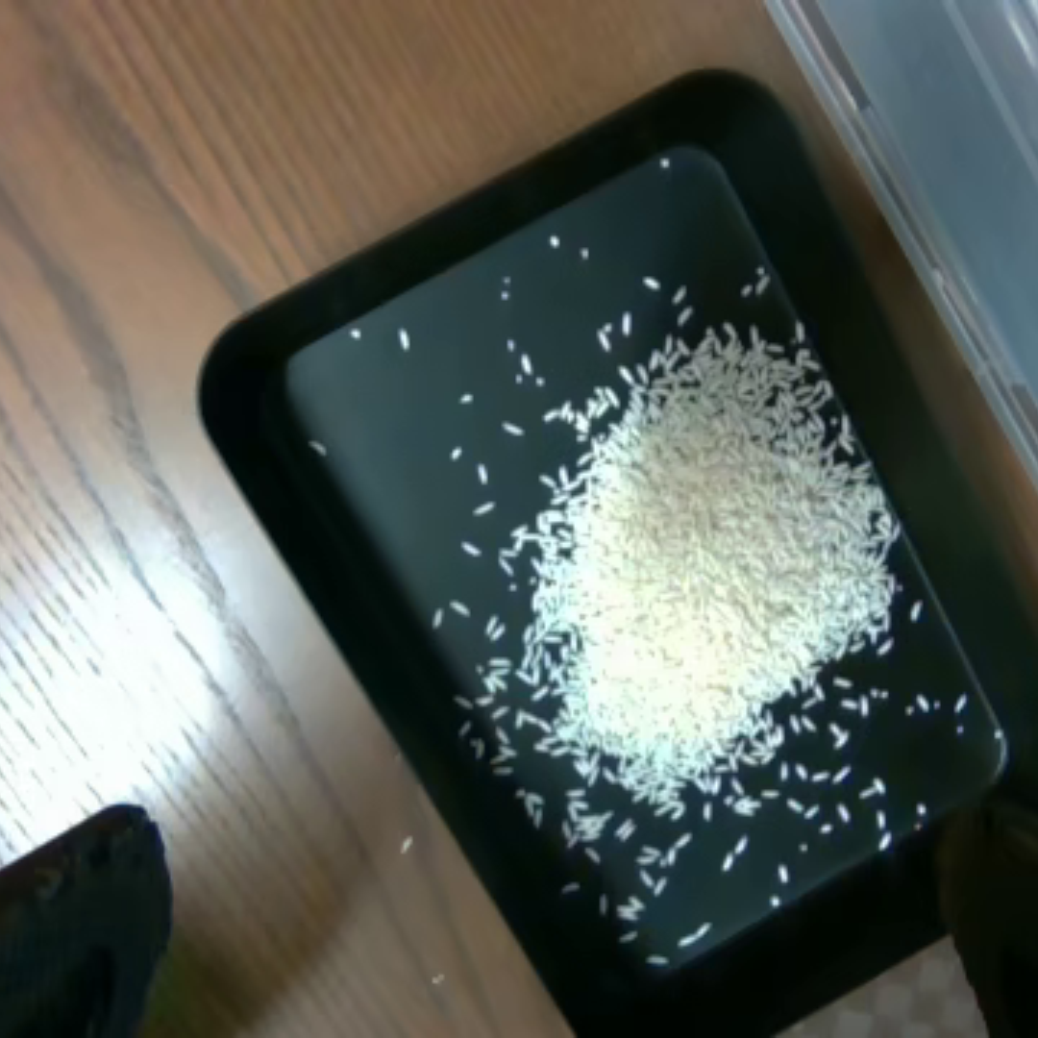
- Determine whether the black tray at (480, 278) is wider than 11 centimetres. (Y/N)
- Y.
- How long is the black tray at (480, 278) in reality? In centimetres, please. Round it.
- It's 29 centimetres long.
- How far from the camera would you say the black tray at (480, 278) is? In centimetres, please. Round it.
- 30 centimetres.
